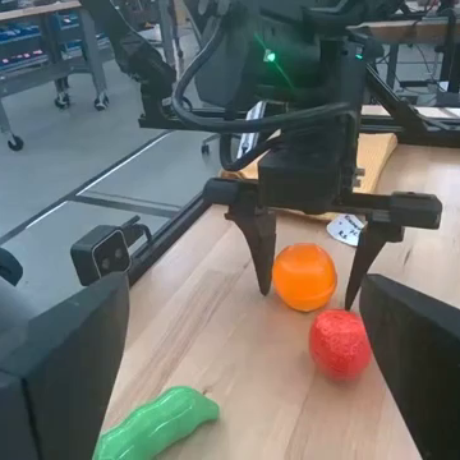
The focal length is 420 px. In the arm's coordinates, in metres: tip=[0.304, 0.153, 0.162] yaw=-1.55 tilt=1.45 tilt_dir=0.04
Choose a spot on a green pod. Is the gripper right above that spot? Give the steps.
Green pod: pixel (165, 421)
Going straight down, the gripper lands: below the image
Gap right in the image: about -0.053 m
Gap up in the image: about 0.073 m
Image right, in the arm's axes = (cos(yaw), sin(yaw)) = (cos(-1.55), sin(-1.55)) = (0.021, -1.000)
Image up, in the arm's axes = (-sin(yaw), cos(yaw)) = (1.000, 0.021)
Move = gap right * image right + gap up * image up = -0.053 * (0.021, -1.000) + 0.073 * (1.000, 0.021) = (0.072, 0.055) m
Goal = tip + move = (0.304, 0.153) + (0.072, 0.055) = (0.376, 0.208) m
Length of the move = sqrt(0.072^2 + 0.055^2) = 0.091 m
Lined up (within 0.02 m)? 0.091 >= 0.02, so no
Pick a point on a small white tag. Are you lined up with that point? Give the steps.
Small white tag: pixel (346, 225)
Going straight down, the gripper lands: below the image
Gap right in the image: about 0.114 m
Gap up in the image: about 0.297 m
Image right, in the arm's axes = (cos(yaw), sin(yaw)) = (cos(-1.55), sin(-1.55)) = (0.021, -1.000)
Image up, in the arm's axes = (-sin(yaw), cos(yaw)) = (1.000, 0.021)
Move = gap right * image right + gap up * image up = 0.114 * (0.021, -1.000) + 0.297 * (1.000, 0.021) = (0.299, -0.108) m
Goal = tip + move = (0.304, 0.153) + (0.299, -0.108) = (0.603, 0.045) m
Length of the move = sqrt(0.299^2 + (-0.108)^2) = 0.318 m
Lined up (within 0.02 m)? 0.318 >= 0.02, so no
